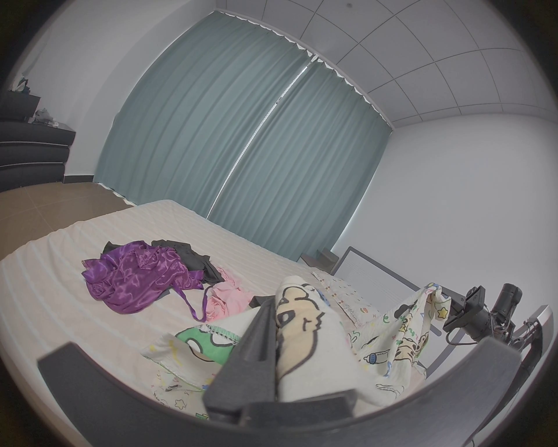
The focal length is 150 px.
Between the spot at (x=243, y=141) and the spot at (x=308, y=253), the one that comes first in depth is the spot at (x=243, y=141).
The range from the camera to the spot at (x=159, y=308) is 1.1 feet.
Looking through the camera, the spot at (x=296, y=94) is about 4.7 feet away.
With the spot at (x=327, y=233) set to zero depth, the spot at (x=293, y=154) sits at -1.2 feet.
